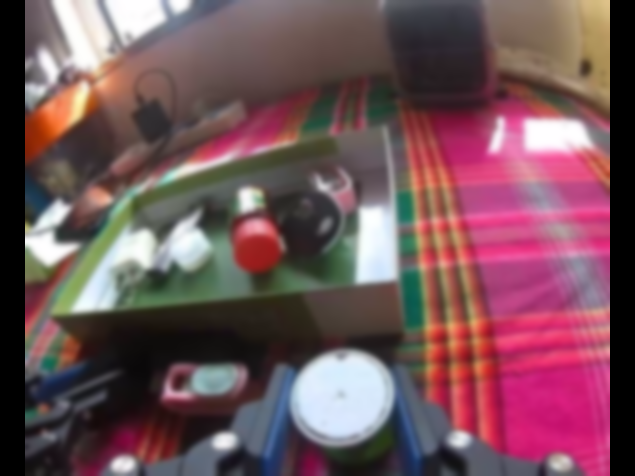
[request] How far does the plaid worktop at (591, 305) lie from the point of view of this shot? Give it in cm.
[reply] I'd estimate 12.1 centimetres.
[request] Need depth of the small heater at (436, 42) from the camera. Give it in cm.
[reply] Estimated at 29.3 centimetres.
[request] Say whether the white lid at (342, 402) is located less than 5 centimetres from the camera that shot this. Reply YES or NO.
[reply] NO
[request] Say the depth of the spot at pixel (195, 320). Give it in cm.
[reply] 15.8 centimetres, roughly.
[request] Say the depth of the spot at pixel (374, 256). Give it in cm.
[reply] About 18.7 centimetres from the camera.
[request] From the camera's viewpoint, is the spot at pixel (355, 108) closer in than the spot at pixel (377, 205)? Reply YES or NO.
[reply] NO
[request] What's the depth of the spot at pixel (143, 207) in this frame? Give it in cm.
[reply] 30.7 centimetres, roughly.
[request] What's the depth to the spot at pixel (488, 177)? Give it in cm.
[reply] Close to 21.8 centimetres.
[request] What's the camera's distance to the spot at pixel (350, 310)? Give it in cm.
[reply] The spot at pixel (350, 310) sits about 13.8 centimetres away.
